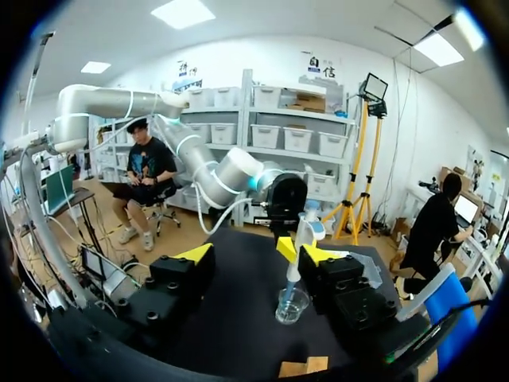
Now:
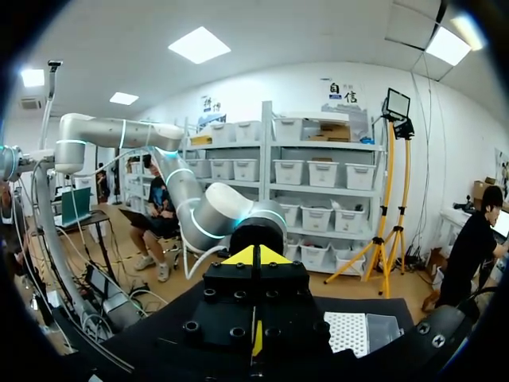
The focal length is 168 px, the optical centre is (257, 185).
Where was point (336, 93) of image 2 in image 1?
[315, 67]
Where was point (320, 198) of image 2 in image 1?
[293, 162]
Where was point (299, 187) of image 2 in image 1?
[274, 150]
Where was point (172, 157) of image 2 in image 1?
[177, 125]
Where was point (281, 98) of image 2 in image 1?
[260, 66]
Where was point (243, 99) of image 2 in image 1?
[221, 65]
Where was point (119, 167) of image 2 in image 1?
[89, 139]
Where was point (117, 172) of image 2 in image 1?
[87, 145]
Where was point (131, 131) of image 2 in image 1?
[139, 101]
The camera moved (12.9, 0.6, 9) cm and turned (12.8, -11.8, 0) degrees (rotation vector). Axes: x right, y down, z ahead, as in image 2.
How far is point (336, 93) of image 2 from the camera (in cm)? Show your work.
Same point in image 1: (315, 67)
Lens distortion: too large to triangulate
Depth ≈ 170.3 cm
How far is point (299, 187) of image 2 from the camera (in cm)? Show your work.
Same point in image 1: (274, 150)
Lens distortion: small
Without the rotation = (274, 150) rotated by (-12.8, 11.8, 0) degrees = (310, 187)
Disparity in x = 310 - 299 = 11 px
Pixels from centre = 310 - 257 = 53 px
Depth = (focal length · move right - pixels from centre · move ahead) / disparity = (168 · 12.9 - 53 · 9) / 11 = (2167.2 - 477) / 11 = 1690.2 / 11 = 153.7 cm
